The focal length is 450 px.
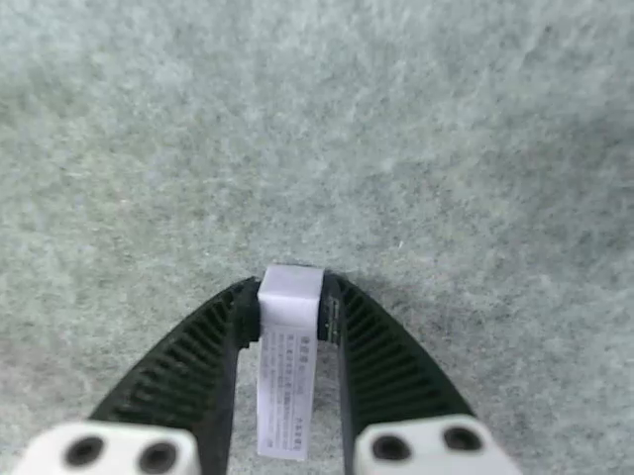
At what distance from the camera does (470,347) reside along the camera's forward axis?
0.129 m

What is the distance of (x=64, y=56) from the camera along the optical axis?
0.325ft

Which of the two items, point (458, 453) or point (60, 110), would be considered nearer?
point (458, 453)

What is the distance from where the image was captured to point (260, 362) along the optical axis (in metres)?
0.119

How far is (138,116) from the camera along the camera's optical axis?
104mm

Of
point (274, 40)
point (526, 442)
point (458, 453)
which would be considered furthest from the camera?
point (526, 442)

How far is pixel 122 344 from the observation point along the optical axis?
0.135m

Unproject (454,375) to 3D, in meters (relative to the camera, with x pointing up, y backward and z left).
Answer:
(-0.043, -0.135, -0.043)

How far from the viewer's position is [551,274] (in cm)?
11.7

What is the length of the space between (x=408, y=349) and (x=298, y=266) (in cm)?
3.7

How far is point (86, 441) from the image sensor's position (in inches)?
2.95

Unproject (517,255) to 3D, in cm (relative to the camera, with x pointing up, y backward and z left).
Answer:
(-0.6, -11.5, -5.2)

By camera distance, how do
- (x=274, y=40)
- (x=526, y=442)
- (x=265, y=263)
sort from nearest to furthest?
(x=274, y=40) → (x=265, y=263) → (x=526, y=442)

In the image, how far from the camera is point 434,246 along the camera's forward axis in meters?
0.115

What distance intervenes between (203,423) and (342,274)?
0.053m

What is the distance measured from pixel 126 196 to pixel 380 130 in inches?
2.56

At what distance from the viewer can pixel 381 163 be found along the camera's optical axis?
0.348 ft

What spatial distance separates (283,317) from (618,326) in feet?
0.300

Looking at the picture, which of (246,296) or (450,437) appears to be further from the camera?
(246,296)

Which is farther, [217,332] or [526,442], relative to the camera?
[526,442]

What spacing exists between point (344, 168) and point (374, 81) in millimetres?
21

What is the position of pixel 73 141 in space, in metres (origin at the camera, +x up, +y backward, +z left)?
(0.022, -0.108, 0.056)

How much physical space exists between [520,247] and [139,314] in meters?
0.105
